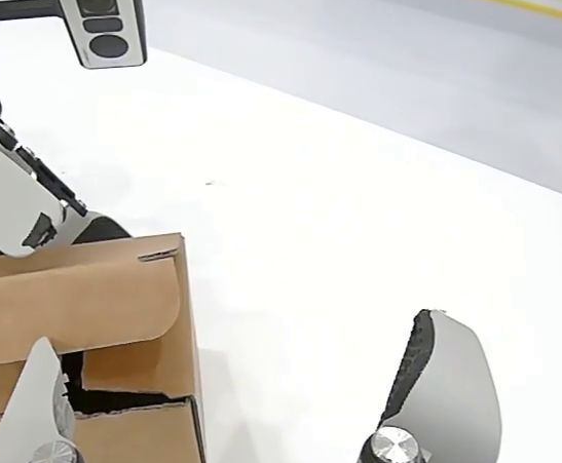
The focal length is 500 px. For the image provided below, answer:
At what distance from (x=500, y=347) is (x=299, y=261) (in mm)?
124

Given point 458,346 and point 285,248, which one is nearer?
point 458,346

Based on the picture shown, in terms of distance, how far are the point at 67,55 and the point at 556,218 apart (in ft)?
1.50

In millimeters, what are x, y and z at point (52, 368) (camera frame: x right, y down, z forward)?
(-56, 32, 110)

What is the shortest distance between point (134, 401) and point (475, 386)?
0.11 metres

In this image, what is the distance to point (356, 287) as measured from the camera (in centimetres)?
29.2

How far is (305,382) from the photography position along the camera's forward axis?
0.799 feet

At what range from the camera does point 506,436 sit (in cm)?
22.5

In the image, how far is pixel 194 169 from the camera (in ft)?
1.22

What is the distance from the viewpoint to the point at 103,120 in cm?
42.0

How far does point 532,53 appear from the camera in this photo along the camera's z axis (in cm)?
205.5

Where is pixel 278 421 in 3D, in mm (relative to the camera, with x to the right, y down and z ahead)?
(-3, 91, 226)

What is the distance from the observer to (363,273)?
0.30m

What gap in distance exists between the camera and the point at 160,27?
85.39 inches

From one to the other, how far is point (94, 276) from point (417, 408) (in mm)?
87

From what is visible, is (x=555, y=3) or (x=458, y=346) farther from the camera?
(x=555, y=3)

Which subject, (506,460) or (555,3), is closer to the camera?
(506,460)

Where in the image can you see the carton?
[78,374]
